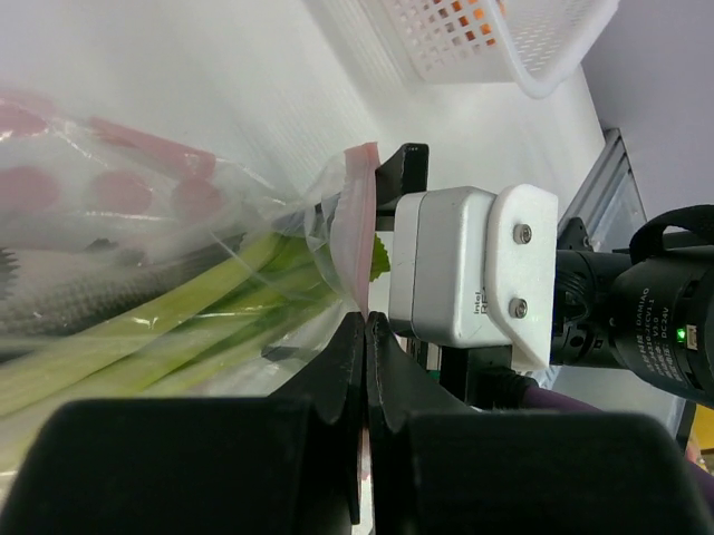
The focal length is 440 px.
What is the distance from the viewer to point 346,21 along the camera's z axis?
32.4cm

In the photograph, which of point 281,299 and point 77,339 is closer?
point 77,339

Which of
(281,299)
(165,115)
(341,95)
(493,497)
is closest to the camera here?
(493,497)

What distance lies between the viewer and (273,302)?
10.76 inches

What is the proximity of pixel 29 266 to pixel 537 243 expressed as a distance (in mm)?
221

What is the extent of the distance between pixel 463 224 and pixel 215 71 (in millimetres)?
216

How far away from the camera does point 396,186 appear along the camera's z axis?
0.578 feet

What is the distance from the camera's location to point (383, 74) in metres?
0.347

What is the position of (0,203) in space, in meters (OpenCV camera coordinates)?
(-0.164, -0.029, 0.196)

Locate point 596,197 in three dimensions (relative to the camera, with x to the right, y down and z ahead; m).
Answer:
(0.327, -0.098, 0.605)

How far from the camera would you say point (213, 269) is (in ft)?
0.834

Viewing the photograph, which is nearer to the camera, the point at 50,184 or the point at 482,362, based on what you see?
the point at 482,362

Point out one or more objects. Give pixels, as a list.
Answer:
- pink zip strip (359, 223)

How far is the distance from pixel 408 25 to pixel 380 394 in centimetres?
33.0

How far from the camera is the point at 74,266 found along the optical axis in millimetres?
215

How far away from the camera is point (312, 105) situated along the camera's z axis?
30.4cm

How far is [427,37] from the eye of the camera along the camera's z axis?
328 mm
